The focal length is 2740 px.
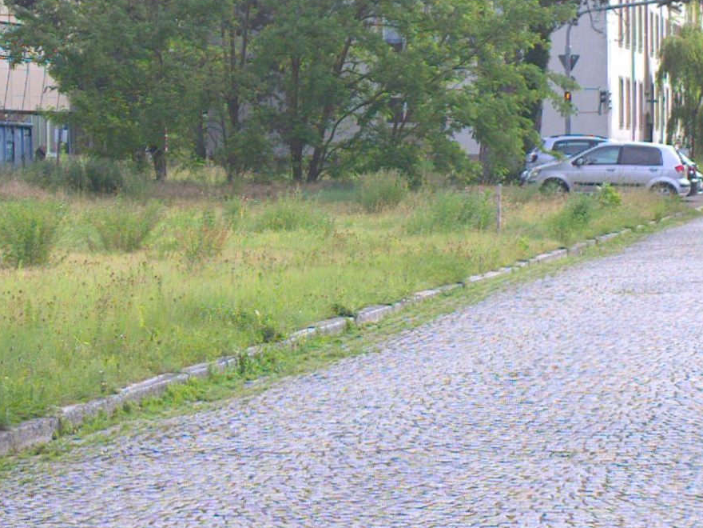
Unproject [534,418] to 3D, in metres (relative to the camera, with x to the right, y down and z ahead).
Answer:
(1.00, 0.83, 15.07)

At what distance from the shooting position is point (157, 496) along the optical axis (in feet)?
39.8

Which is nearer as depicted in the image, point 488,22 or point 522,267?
point 522,267

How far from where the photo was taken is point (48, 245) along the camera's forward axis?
3252cm

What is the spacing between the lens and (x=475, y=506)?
1149 cm

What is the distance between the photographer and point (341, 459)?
1351 cm

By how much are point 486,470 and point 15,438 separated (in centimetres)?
279

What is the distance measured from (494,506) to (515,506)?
132 millimetres

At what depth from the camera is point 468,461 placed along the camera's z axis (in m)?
13.2

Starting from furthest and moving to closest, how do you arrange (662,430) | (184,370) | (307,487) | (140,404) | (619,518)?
(184,370) > (140,404) > (662,430) > (307,487) > (619,518)

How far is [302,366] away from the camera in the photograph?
65.4 ft

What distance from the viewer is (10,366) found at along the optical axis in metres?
16.0

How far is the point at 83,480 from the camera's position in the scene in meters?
12.9

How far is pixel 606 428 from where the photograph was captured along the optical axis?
14.5 m

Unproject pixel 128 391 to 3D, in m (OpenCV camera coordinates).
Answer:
(-1.36, 0.77, 16.63)

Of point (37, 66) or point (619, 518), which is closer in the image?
point (619, 518)

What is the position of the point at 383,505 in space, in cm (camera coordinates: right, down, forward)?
(14, 100, 1152)

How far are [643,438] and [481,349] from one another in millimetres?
6625

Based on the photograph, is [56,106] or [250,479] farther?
[56,106]

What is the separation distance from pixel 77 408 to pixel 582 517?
5.11 meters

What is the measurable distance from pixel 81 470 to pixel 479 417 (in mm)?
2732

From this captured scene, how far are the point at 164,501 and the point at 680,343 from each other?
9008 mm

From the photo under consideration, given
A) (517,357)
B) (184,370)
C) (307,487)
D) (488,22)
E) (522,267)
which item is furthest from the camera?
(488,22)
